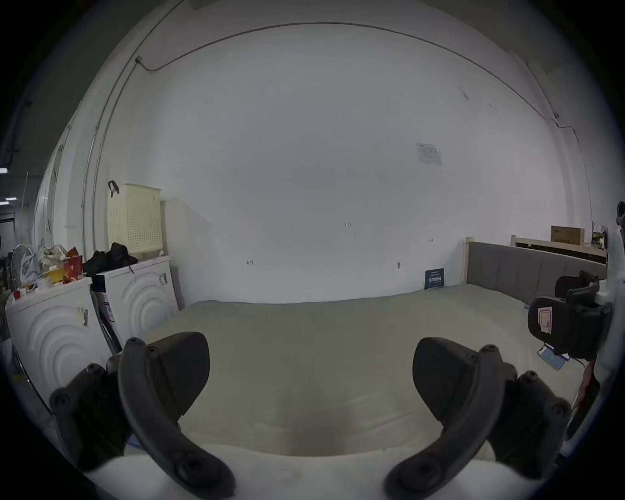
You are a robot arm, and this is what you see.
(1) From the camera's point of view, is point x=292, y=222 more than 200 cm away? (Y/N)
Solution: N
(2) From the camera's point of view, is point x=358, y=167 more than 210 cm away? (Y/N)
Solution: N
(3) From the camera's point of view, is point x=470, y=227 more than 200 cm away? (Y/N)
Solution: N
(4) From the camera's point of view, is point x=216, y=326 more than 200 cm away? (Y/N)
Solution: N
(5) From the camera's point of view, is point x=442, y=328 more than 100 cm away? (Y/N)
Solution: N
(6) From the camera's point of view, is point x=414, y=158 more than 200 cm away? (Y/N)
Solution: N
